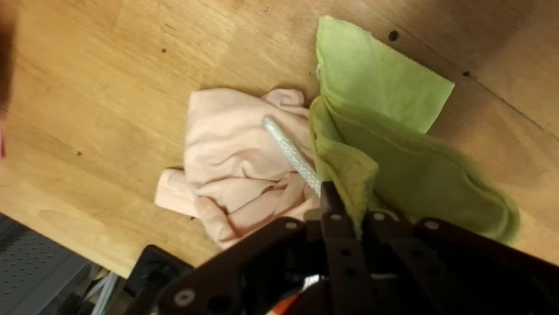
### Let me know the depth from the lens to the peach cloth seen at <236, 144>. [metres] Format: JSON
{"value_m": 0.319}

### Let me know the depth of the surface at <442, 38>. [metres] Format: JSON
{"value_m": 0.294}

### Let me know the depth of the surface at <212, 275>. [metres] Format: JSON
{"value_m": 0.092}

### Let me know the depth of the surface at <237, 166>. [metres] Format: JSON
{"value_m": 0.312}

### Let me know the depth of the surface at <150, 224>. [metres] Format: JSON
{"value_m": 0.414}

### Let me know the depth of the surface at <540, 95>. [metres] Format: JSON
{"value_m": 0.302}

